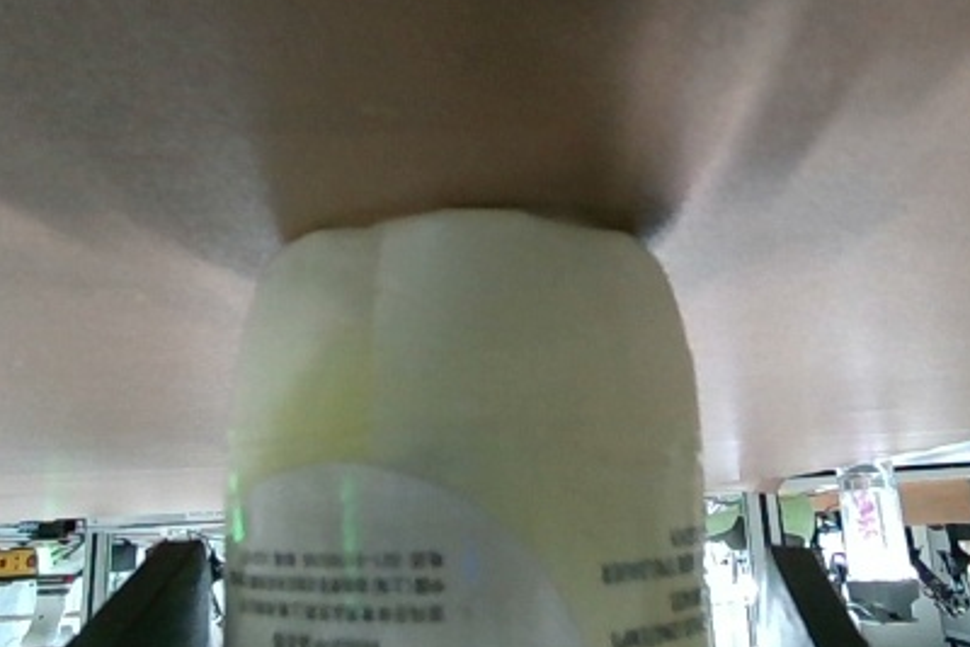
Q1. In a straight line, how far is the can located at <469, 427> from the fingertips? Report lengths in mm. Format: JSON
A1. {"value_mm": 68}

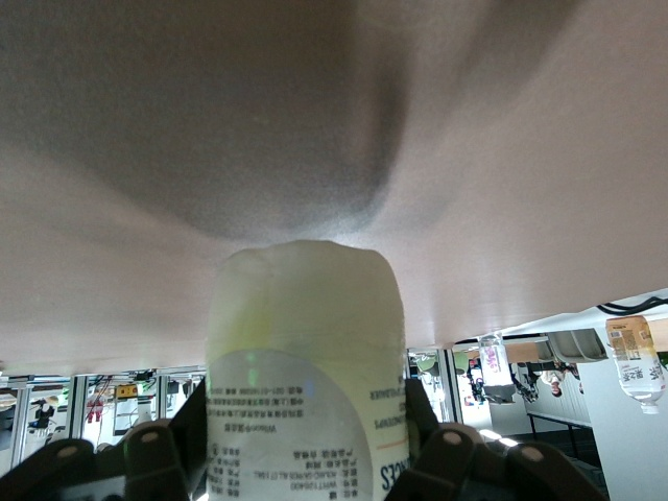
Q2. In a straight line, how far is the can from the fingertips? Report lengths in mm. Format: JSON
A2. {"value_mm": 57}

